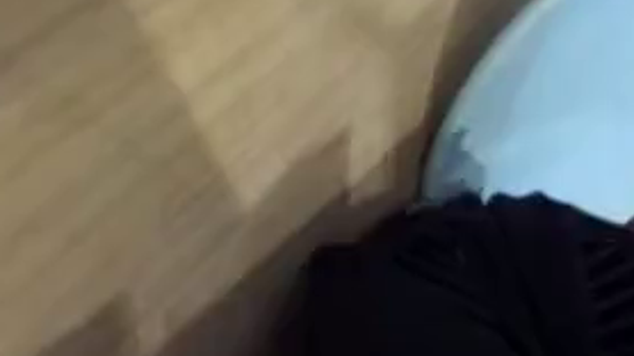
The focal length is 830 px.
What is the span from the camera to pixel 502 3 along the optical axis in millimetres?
197

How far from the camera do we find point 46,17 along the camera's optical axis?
0.266 ft

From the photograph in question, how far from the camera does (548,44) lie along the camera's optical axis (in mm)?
180

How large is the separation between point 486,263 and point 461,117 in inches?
1.31

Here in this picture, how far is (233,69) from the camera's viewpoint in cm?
11.3

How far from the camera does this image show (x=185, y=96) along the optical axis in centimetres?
10.5

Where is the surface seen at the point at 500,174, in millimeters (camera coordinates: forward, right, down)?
(195, 43, -1)

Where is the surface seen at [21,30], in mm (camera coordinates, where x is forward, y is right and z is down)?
(79, -29, -14)

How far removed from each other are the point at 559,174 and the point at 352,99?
0.080 meters

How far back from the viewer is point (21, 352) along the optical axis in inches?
3.74

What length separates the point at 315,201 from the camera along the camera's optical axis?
14.9 centimetres

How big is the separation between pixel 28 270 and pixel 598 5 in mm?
136

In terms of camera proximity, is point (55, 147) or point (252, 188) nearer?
point (55, 147)

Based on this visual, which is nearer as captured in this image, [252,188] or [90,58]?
[90,58]

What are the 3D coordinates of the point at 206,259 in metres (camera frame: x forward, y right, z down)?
(0.124, -0.017, 0.012)

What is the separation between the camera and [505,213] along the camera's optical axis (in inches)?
6.93

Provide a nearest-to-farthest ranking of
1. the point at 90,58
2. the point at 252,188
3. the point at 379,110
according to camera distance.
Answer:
the point at 90,58 < the point at 252,188 < the point at 379,110

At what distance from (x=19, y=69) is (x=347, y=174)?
0.086 m

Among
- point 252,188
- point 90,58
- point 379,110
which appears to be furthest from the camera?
point 379,110

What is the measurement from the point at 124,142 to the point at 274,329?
6.5 centimetres

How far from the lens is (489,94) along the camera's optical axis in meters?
0.182
